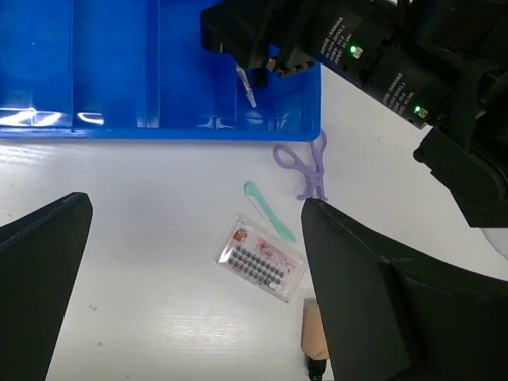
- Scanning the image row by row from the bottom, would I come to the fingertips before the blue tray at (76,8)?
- yes
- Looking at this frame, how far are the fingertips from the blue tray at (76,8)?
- approx. 34.8 centimetres
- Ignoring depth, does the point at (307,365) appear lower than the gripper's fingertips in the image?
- yes
